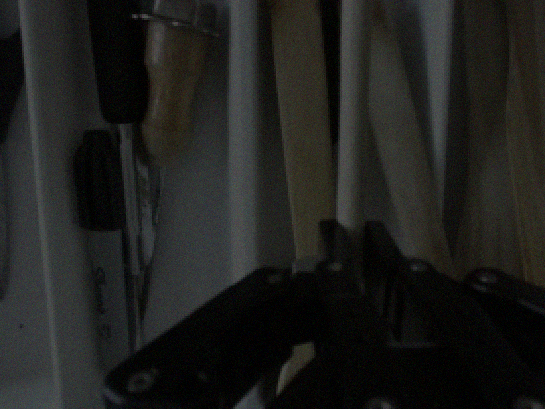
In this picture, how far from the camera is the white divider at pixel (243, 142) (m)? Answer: 0.194 metres
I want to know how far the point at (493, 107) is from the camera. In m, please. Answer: 0.219 metres
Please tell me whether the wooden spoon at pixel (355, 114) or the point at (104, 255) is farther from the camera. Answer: the point at (104, 255)
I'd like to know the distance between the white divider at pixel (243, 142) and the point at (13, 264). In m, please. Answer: 0.156 metres
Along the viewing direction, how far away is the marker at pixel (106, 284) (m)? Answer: 0.226 metres
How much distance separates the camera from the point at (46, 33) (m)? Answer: 0.192 metres
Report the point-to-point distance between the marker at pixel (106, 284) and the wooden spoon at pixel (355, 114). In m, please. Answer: 0.159 metres
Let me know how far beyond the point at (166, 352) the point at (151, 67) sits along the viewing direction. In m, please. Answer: 0.110 metres
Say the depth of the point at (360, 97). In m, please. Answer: 0.159 metres
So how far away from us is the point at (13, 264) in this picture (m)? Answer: 0.239 metres
